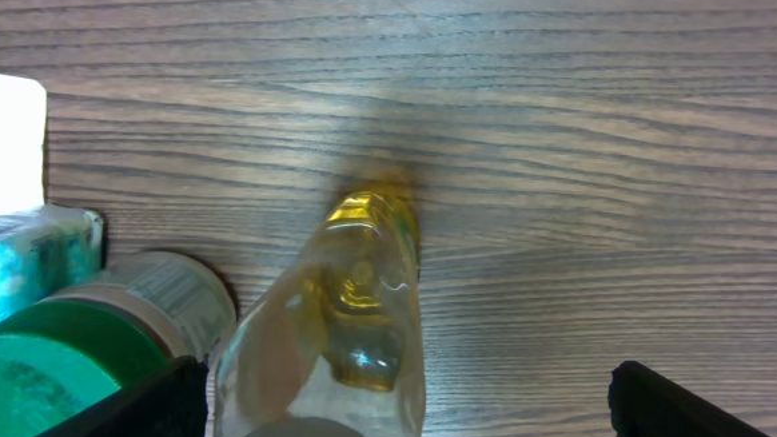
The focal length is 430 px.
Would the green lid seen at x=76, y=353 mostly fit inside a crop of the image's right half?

no

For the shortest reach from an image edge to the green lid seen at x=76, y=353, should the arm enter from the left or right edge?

left

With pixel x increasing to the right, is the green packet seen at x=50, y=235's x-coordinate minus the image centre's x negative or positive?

negative

